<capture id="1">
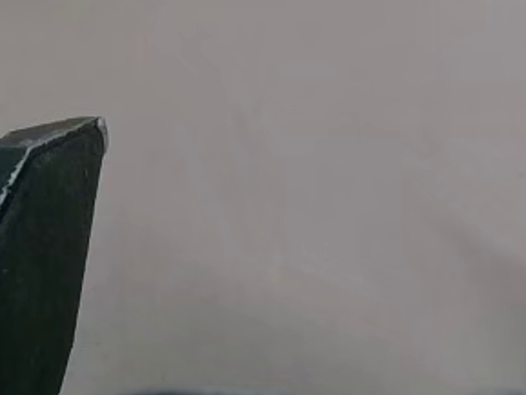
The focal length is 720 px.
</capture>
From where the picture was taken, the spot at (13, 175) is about 2.9 in away.
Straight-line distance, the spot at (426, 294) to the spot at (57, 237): 3.5 in.
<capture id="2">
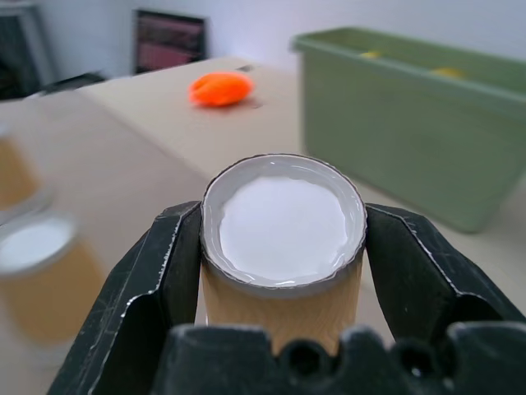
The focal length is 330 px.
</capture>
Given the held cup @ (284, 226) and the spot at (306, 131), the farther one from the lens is the spot at (306, 131).
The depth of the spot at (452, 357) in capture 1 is 5.5 in.
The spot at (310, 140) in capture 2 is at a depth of 16.3 in.
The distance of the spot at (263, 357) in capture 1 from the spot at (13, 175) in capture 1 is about 2.9 in.
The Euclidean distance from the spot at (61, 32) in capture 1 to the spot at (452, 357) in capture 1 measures 5.1 in.
